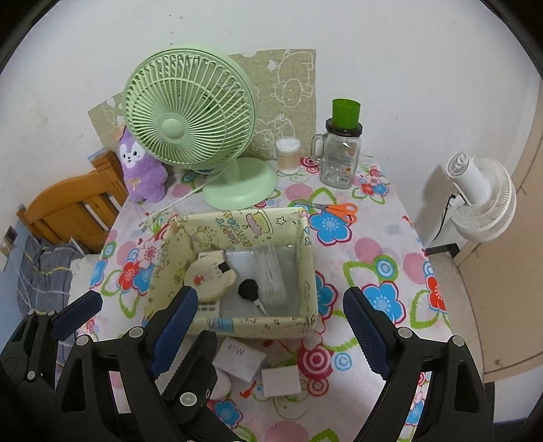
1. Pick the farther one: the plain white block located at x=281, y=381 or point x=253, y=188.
Point x=253, y=188
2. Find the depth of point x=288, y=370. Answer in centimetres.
About 21.3 cm
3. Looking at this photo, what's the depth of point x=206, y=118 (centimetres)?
About 22.6 cm
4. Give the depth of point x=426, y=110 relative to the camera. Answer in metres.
About 0.383 m
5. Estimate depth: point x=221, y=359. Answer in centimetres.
About 22.7 cm
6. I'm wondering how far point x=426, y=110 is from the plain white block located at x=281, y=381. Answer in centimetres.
About 68.9 cm
